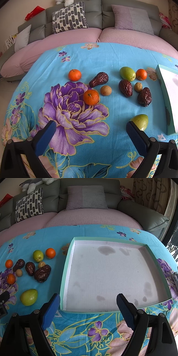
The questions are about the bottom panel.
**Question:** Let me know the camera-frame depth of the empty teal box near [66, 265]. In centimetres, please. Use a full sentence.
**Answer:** The z-distance from the camera to the empty teal box near [66, 265] is 20.2 centimeters.

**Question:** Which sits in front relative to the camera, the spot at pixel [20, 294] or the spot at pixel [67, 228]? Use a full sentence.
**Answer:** Comparing the spot at pixel [20, 294] and the spot at pixel [67, 228], the smaller distance from the camera belongs to the spot at pixel [20, 294].

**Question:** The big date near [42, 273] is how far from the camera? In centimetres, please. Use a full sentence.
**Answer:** From the viewpoint of this photo, the big date near [42, 273] is 19.1 centimeters away.

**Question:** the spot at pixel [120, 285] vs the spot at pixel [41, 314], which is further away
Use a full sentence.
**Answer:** When the spot at pixel [120, 285] and the spot at pixel [41, 314] are compared by camera distance, the farther is the spot at pixel [120, 285].

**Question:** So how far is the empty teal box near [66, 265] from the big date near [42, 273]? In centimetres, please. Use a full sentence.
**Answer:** Measured in 3D, the distance from the empty teal box near [66, 265] to the big date near [42, 273] is 6.7 centimeters.

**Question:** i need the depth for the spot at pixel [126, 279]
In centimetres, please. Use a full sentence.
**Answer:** The photo places the spot at pixel [126, 279] at a depth of 21.1 centimeters.

